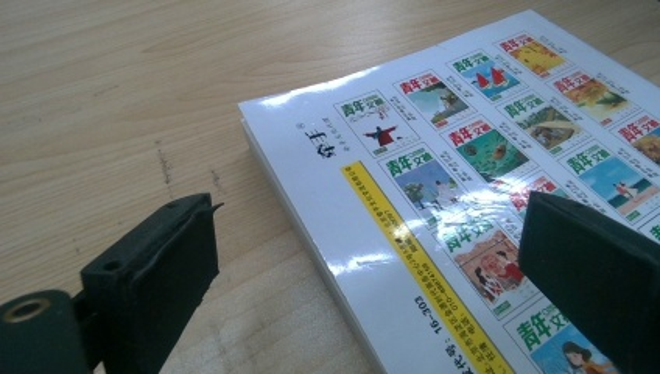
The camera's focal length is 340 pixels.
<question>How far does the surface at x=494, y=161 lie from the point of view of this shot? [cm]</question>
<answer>It's about 14.2 cm away.</answer>
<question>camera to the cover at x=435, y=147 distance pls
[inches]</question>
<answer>About 5.7 in from the camera.</answer>
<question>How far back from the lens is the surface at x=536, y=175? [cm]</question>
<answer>Close to 13.8 cm.</answer>
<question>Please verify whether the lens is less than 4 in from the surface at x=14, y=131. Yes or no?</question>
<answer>No.</answer>
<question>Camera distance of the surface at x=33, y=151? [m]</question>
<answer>About 0.172 m.</answer>
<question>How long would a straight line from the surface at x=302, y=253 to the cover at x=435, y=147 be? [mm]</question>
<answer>Approximately 72 mm.</answer>
